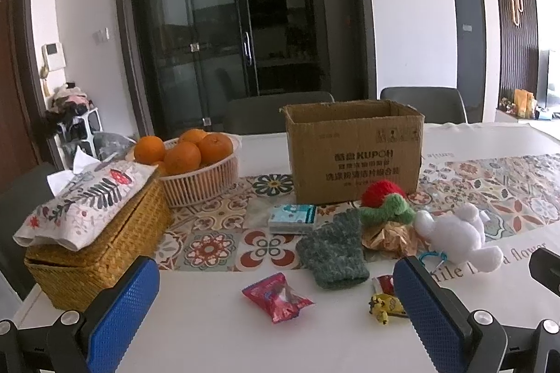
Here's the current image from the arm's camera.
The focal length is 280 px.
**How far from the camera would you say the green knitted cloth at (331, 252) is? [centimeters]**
35.6 centimeters.

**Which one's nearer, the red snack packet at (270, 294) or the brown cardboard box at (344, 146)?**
The red snack packet.

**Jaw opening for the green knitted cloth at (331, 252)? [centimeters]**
8.3 centimeters.

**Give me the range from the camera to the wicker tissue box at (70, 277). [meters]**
0.270 meters.

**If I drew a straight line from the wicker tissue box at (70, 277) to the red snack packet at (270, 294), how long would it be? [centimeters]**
25.2 centimeters.

